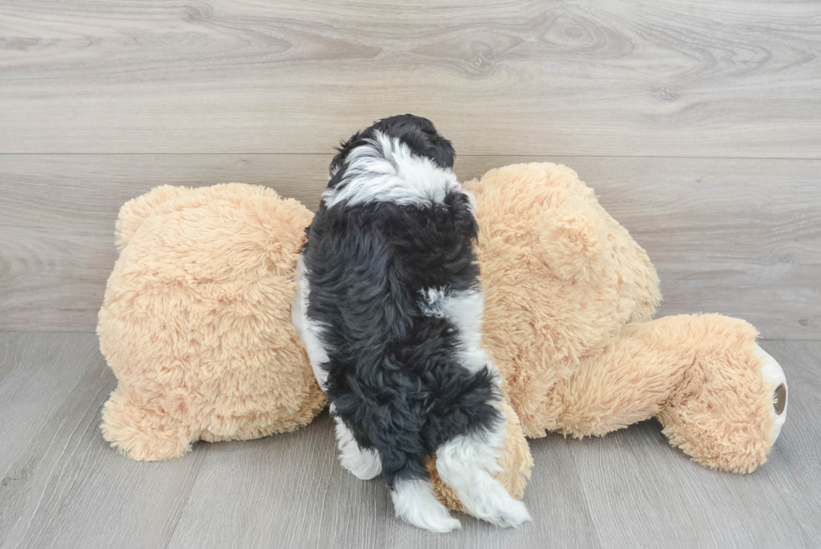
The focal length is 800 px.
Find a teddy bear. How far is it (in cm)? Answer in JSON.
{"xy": [534, 329], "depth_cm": 81.8}
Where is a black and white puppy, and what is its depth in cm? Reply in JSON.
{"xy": [404, 326], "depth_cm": 72.3}
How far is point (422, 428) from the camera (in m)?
0.72
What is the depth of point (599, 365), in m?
0.84
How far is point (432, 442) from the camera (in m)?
0.72
